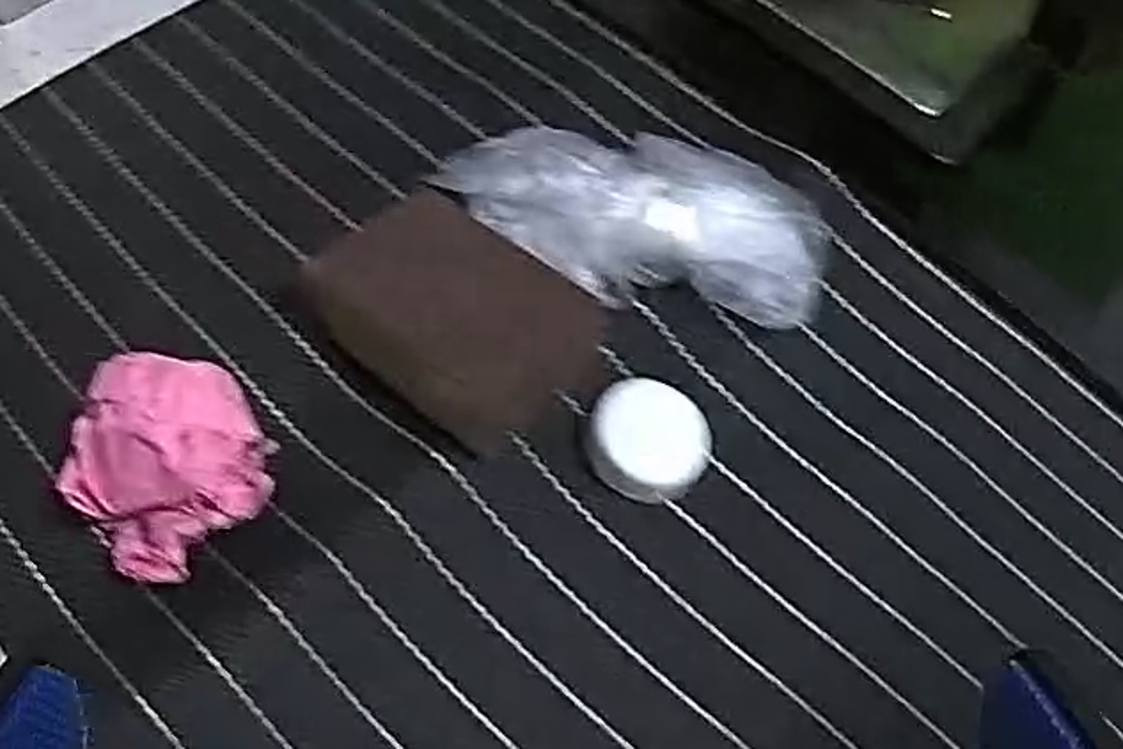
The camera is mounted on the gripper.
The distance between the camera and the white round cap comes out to 12 inches.
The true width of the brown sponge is 2 inches.
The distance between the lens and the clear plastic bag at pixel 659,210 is 12 inches.
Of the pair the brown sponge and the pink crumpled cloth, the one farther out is the brown sponge.
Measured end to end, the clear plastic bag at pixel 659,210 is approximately 5 inches.
